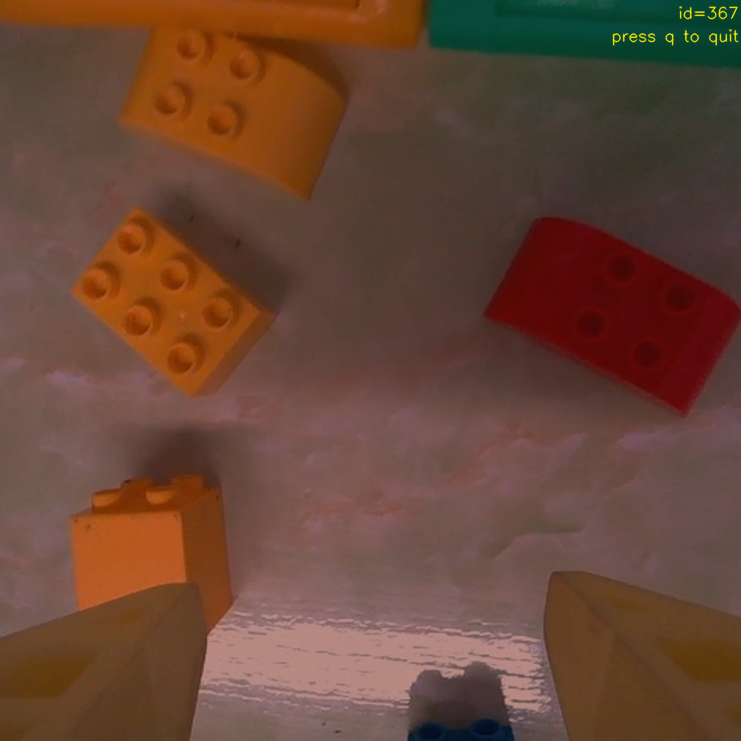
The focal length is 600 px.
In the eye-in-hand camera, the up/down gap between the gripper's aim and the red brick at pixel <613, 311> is 0.021 m up.
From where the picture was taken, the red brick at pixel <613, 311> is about 0.155 m away.
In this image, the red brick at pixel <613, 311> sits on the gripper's right.
